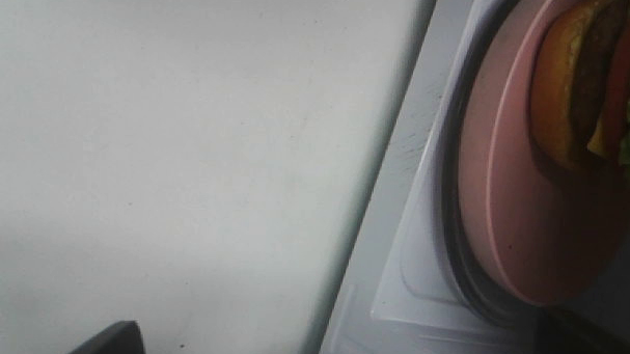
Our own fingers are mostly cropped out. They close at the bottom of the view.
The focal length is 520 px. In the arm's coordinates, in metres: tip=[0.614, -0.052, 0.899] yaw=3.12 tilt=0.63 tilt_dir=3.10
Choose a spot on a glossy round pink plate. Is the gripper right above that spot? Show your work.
Glossy round pink plate: at (545, 226)
Going straight down, the gripper lands at: (134, 187)
Gap right in the picture ≈ 0.247 m
Gap up in the picture ≈ -0.059 m
Picture right, in the arm's axes = (cos(yaw), sin(yaw)) = (cos(3.12), sin(3.12)) = (-1.000, 0.022)
Picture up, in the arm's axes = (-sin(yaw), cos(yaw)) = (-0.022, -1.000)
Move = gap right × picture right + gap up × picture up = 0.247 × (-1.000, 0.022) + (-0.059) × (-0.022, -1.000) = (-0.246, 0.064) m
Target = tip + move = (0.614, -0.052) + (-0.246, 0.064) = (0.368, 0.012) m
Length of the move = √((-0.246)² + 0.064²) = 0.254 m
Lined up (within 0.02 m)? 0.254 ≥ 0.02, so no
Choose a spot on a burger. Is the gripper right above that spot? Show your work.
Burger: at (598, 76)
Going straight down, the gripper lands at: (134, 187)
Gap right in the picture ≈ 0.230 m
Gap up in the picture ≈ 0.042 m
Picture right, in the arm's axes = (cos(yaw), sin(yaw)) = (cos(3.12), sin(3.12)) = (-1.000, 0.022)
Picture up, in the arm's axes = (-sin(yaw), cos(yaw)) = (-0.022, -1.000)
Move = gap right × picture right + gap up × picture up = 0.230 × (-1.000, 0.022) + 0.042 × (-0.022, -1.000) = (-0.231, -0.037) m
Target = tip + move = (0.614, -0.052) + (-0.231, -0.037) = (0.383, -0.089) m
Length of the move = √((-0.231)² + (-0.037)²) = 0.234 m
Lined up (within 0.02 m)? 0.234 ≥ 0.02, so no
